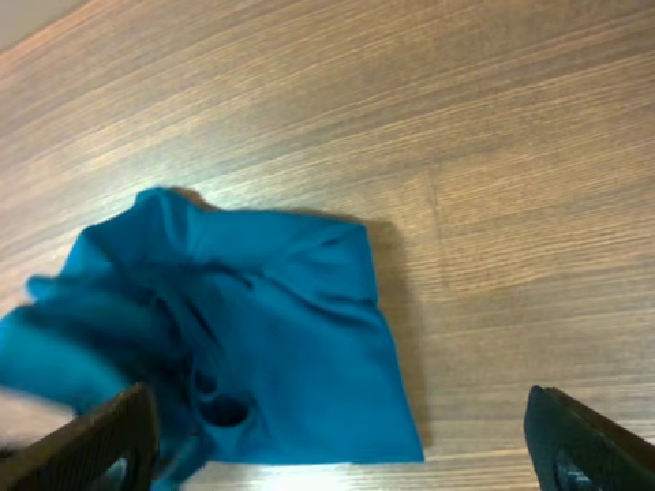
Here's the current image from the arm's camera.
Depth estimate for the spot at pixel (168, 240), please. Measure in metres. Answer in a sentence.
The spot at pixel (168, 240) appears at a camera distance of 0.411m.
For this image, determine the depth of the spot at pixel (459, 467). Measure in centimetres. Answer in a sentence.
The depth of the spot at pixel (459, 467) is 33.5cm.
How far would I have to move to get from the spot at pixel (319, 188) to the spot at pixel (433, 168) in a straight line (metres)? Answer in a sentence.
The real-world distance between the spot at pixel (319, 188) and the spot at pixel (433, 168) is approximately 0.097m.
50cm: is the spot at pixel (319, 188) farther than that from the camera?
Nope
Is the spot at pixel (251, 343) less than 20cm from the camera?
Nope
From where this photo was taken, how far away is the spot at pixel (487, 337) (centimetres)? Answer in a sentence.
The spot at pixel (487, 337) sits 32.7cm from the camera.
